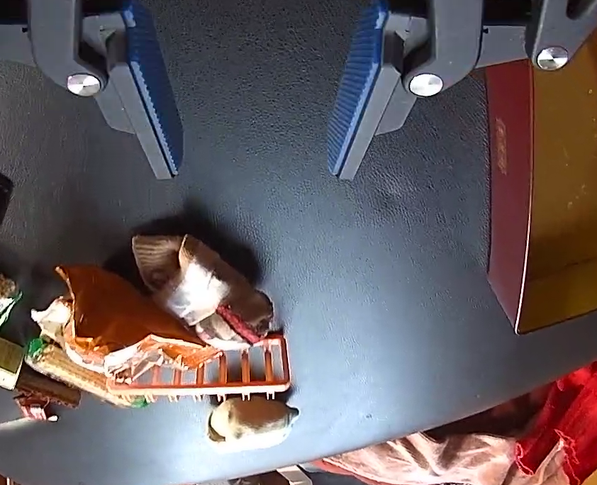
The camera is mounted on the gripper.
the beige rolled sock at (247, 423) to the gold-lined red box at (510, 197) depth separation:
4.4 inches
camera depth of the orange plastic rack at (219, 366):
12.7 inches
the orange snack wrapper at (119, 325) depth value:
9.9 inches
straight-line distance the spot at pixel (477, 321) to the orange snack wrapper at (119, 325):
11.4 inches
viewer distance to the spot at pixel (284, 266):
11.7 inches
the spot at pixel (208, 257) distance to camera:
10.3 inches
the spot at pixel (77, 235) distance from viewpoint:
10.3 inches
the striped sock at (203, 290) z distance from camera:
10.2 inches
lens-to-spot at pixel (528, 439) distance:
21.1 inches
